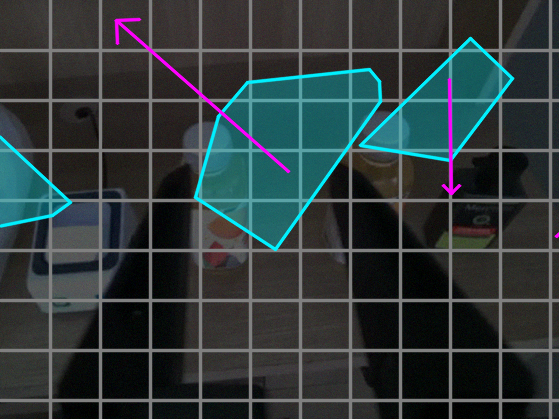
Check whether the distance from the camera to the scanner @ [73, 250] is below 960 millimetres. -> yes
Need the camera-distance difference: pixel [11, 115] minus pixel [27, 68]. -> Estimated -108 millimetres.
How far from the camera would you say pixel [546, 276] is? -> It's roughly 507 millimetres from the lens.
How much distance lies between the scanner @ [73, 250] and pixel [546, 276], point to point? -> Roughly 503 millimetres in a straight line.
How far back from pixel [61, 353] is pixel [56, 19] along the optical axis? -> Roughly 147 millimetres farther from the camera.
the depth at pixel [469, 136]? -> Roughly 627 millimetres from the viewpoint.
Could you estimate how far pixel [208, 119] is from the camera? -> 605 millimetres from the camera.
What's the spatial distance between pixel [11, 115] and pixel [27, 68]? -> The distance is about 153 millimetres.
